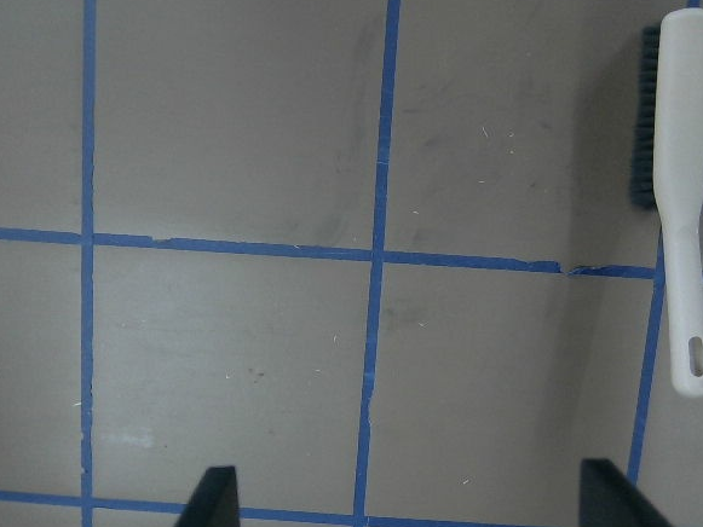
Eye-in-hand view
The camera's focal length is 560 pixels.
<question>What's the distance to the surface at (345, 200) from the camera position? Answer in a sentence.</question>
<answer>The surface at (345, 200) appears at a camera distance of 463 mm.</answer>
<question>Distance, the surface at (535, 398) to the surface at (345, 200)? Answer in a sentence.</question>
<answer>The direct distance between the surface at (535, 398) and the surface at (345, 200) works out to 234 mm.</answer>
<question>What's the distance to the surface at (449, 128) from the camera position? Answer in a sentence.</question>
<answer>The surface at (449, 128) has a depth from the camera of 453 mm.</answer>
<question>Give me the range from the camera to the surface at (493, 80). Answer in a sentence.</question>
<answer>Relative to the camera, the surface at (493, 80) sits at a depth of 448 mm.</answer>
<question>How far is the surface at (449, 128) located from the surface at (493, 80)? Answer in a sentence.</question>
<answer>From the surface at (449, 128) to the surface at (493, 80) it is 51 mm.</answer>
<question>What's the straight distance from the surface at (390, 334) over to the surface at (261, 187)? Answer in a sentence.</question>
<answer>Between the surface at (390, 334) and the surface at (261, 187), the distance is 162 mm.</answer>
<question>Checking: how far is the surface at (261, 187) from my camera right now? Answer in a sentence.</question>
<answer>The scene depth at the surface at (261, 187) is 464 mm.</answer>
